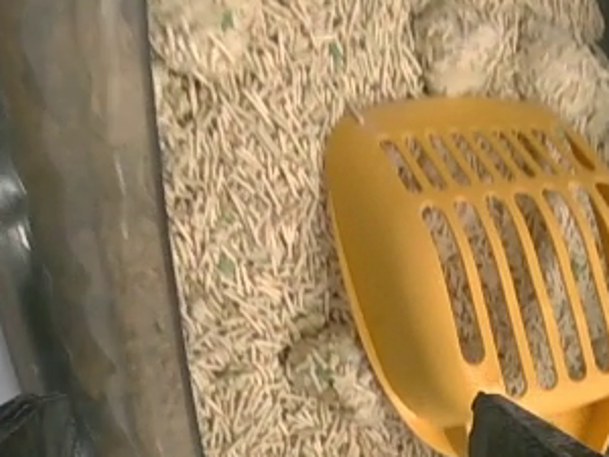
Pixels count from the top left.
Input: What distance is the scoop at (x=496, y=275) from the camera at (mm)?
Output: 227 millimetres
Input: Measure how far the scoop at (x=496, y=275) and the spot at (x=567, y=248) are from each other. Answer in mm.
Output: 28 millimetres
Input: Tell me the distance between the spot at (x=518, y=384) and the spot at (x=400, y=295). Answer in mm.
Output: 41 millimetres
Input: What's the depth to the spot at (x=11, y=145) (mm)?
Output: 152 millimetres
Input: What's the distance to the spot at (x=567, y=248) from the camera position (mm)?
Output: 240 millimetres
